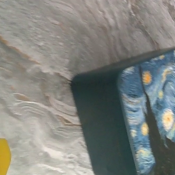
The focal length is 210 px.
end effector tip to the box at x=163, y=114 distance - 130 mm.
